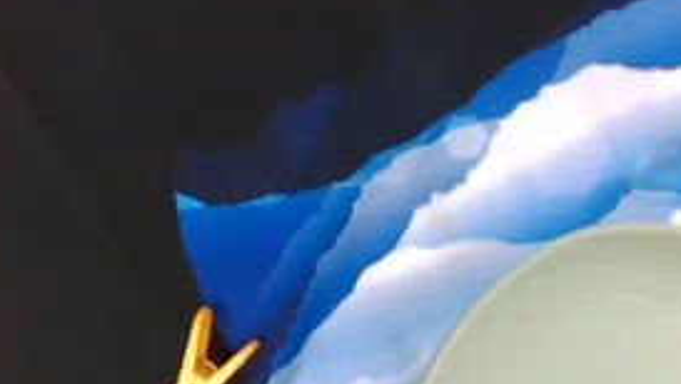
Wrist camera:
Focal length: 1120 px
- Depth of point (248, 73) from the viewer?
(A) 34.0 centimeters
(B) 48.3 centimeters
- B
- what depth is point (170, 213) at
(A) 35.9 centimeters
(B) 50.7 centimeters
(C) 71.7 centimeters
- B
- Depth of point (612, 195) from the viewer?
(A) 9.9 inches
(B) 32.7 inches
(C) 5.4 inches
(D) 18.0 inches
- D
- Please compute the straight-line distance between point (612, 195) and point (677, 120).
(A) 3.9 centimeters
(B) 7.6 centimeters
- A
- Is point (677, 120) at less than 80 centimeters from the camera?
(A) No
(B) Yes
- B
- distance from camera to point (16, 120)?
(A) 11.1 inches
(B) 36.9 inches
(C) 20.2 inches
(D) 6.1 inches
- C
